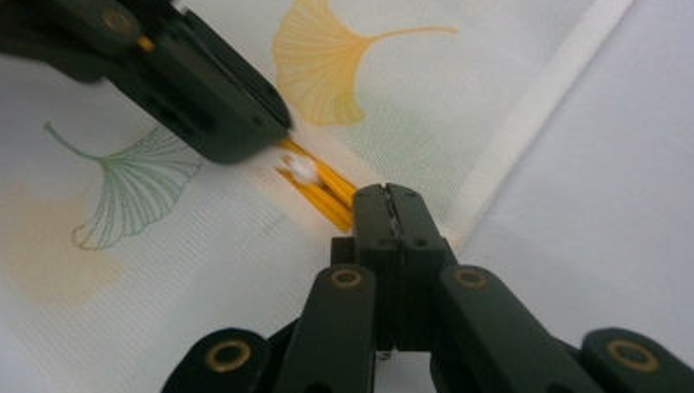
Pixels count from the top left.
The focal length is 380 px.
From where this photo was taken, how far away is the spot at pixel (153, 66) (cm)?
8.8 cm.

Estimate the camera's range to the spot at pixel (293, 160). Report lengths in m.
0.122 m.

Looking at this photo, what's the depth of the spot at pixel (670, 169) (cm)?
11.4 cm.

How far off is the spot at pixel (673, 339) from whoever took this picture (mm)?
101 mm.

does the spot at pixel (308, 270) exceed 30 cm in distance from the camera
No.

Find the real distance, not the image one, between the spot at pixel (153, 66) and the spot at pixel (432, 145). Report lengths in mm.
80 mm.

